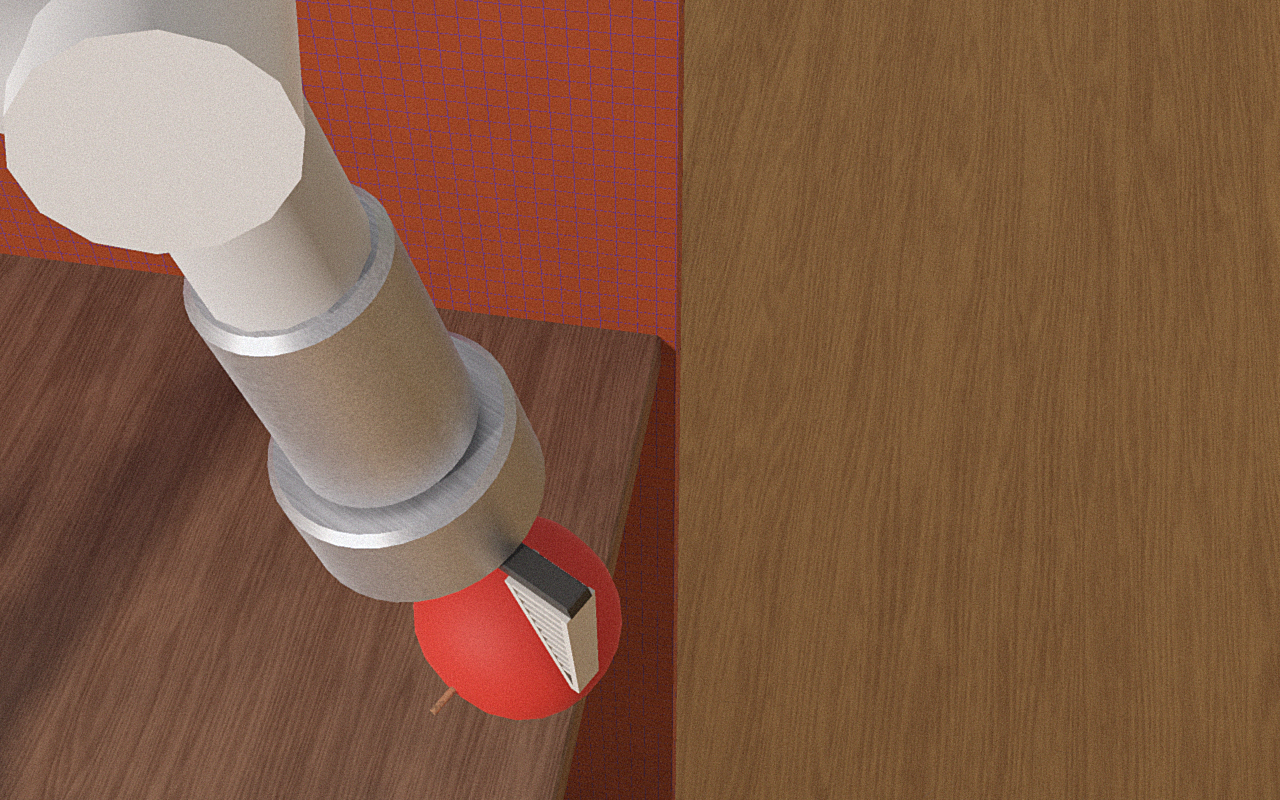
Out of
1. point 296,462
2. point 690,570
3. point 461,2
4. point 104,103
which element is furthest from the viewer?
point 690,570

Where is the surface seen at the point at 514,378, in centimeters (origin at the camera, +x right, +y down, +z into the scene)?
(-7.9, -1.4, 112.8)

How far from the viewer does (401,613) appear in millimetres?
1016

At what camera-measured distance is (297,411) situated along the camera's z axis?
16.95 inches

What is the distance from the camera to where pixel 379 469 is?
45.4cm

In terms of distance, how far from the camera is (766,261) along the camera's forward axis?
7.052 ft

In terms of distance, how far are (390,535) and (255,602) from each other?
0.582 m

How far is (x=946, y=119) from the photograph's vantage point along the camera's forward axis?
2311 millimetres

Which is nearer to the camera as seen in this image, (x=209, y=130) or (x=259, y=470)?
(x=209, y=130)

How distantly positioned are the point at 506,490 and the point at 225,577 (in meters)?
0.595

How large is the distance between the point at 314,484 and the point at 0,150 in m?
0.754

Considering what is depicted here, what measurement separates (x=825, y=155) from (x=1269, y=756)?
93.3 centimetres

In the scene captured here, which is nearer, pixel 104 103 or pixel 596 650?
pixel 104 103

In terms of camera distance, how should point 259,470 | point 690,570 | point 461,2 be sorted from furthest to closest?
point 690,570 → point 259,470 → point 461,2

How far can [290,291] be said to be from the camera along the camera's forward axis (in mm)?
401

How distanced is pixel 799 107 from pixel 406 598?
190.8 cm

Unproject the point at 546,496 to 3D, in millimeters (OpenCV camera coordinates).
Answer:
(-56, 58, 1068)

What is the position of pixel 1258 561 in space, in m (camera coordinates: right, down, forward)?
(0.646, 0.169, 1.862)

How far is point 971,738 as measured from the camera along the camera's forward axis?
1.733 meters

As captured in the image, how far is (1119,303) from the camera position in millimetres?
2100

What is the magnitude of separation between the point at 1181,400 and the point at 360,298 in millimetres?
1728

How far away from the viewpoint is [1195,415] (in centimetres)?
198.9
